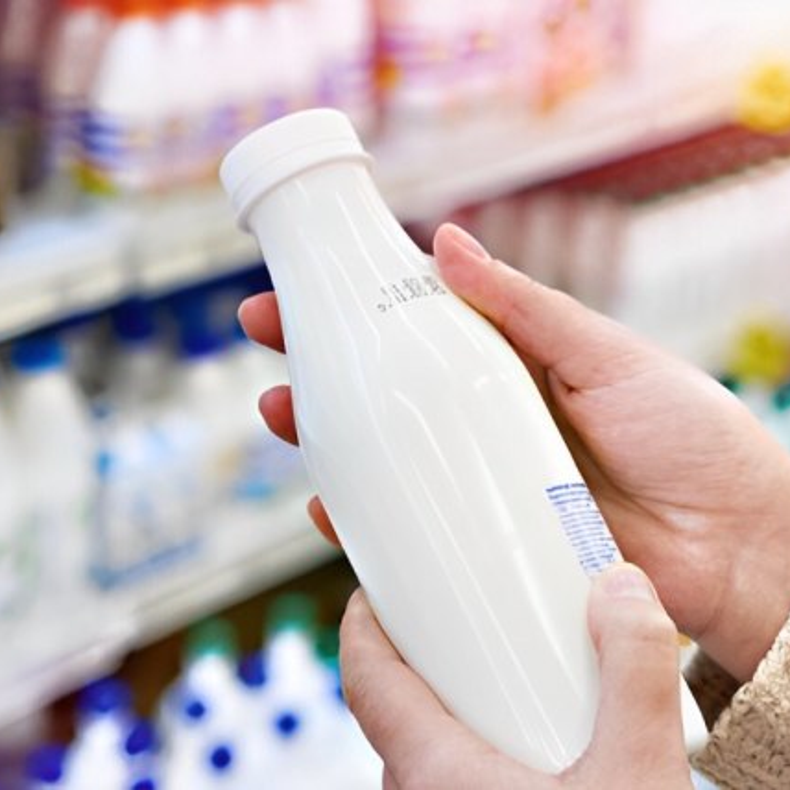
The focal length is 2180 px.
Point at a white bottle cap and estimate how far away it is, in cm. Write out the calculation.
Position in the image: (287, 154)
Edges: (224, 185), (349, 122)
Span in the image = √((349 − 224)² + (185 − 122)²) = 140 px
Physical span ≈ 4.1 cm
Distance = focal length × physical span ÷ span in the image = 2180 × 4.1 ÷ 140 = 63.8 cm
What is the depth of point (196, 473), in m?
0.915
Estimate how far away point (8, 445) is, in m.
0.860
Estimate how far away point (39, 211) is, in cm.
84.5
